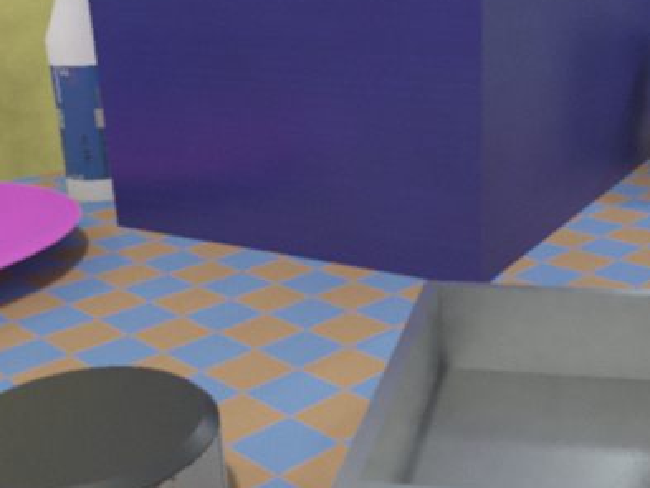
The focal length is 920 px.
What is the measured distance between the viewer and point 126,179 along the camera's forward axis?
596mm

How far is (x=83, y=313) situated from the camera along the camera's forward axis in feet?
1.543

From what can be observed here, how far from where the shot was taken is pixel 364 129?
0.484 metres

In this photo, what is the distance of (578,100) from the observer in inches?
21.95

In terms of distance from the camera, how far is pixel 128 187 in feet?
1.960

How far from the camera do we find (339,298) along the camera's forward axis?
0.470 m

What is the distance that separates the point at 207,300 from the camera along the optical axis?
47.8 centimetres

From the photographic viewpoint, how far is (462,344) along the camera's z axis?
1.236 ft
